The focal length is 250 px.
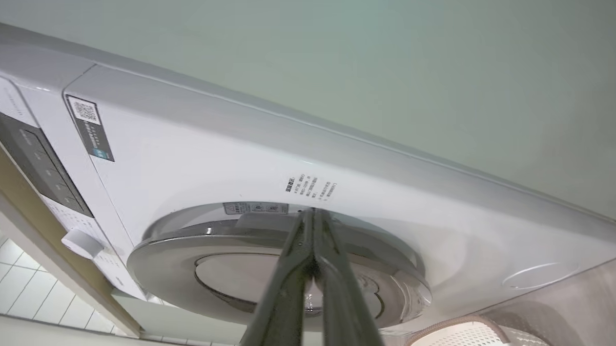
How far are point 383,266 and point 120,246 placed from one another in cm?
43.1

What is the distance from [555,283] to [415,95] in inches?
20.59

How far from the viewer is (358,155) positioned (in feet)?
0.827

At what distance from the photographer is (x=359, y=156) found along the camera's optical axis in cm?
25.2

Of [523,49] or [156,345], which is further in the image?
[156,345]

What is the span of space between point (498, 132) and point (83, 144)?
0.411m

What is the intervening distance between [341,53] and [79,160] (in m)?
0.298

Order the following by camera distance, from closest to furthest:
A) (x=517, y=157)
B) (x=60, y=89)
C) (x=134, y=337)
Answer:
(x=60, y=89) → (x=517, y=157) → (x=134, y=337)

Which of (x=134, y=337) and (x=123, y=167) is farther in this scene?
(x=134, y=337)

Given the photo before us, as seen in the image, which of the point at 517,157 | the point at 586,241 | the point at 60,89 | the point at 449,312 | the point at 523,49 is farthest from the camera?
the point at 449,312

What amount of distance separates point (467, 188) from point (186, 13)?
0.309m

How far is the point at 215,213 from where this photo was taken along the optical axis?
29.8cm

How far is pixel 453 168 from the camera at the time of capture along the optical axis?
271 millimetres

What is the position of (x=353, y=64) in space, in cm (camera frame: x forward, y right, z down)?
(20.8, 3.6, -8.6)

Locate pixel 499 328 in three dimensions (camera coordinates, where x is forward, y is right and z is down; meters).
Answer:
(0.362, 0.309, 0.250)

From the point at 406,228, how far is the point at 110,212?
1.304 ft

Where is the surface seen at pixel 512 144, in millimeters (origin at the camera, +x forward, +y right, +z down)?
(244, 204, -29)

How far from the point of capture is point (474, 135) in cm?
24.2

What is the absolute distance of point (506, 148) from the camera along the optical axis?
0.248m

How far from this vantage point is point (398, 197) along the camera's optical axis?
0.266 meters

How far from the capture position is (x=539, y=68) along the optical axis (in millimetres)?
196

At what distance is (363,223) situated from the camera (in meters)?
0.297
